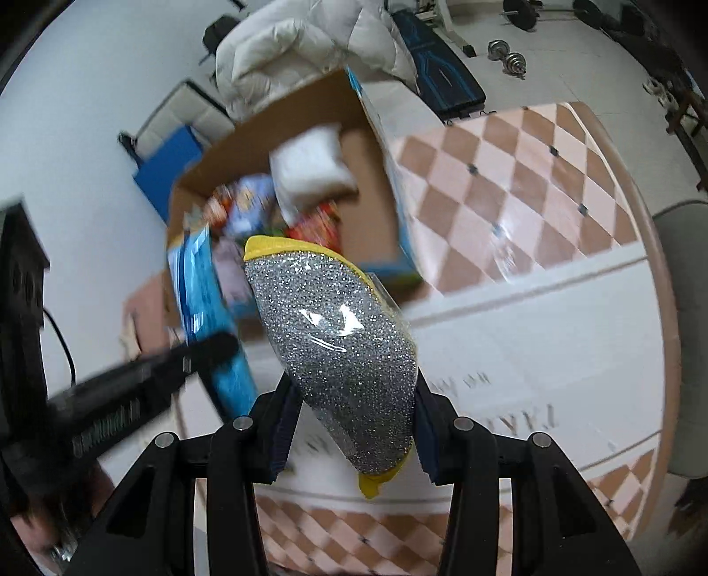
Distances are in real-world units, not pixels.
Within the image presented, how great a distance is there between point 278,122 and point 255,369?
34.3cm

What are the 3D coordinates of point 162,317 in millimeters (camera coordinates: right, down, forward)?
(-422, 37, 504)

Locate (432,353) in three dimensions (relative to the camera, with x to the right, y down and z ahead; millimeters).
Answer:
(84, 55, 275)

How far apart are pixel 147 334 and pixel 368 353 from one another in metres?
0.69

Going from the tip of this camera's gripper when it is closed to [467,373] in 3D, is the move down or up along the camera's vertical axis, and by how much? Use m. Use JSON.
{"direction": "down", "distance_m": 0.038}

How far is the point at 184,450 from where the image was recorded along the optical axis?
6.2 cm

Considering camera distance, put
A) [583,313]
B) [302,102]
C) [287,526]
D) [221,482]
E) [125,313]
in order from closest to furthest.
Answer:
[221,482] → [583,313] → [302,102] → [287,526] → [125,313]

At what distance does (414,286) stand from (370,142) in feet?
0.65

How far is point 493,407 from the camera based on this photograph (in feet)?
0.79

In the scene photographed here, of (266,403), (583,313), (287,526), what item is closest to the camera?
(266,403)

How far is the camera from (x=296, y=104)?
0.27 m

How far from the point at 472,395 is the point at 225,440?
254mm

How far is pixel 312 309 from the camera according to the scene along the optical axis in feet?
0.30

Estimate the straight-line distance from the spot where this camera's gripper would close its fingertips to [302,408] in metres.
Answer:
0.24

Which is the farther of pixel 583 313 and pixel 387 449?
pixel 583 313

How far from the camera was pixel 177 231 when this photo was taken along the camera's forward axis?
1.150 feet

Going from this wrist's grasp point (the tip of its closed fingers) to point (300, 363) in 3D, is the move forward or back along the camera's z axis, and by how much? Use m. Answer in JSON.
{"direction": "back", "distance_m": 0.036}

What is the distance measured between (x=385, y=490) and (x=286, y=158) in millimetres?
424

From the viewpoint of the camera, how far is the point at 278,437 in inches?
2.89

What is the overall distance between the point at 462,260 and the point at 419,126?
529 mm

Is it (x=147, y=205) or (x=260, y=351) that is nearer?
(x=260, y=351)

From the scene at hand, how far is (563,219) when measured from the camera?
0.22m

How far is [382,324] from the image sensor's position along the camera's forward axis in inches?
3.73

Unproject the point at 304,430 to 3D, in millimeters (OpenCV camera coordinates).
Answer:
(-63, 171, 329)

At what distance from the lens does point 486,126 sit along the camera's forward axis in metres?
0.26

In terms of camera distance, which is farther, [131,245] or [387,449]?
[131,245]

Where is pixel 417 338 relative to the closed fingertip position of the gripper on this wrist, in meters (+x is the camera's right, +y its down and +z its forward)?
(0.069, 0.003, 0.154)
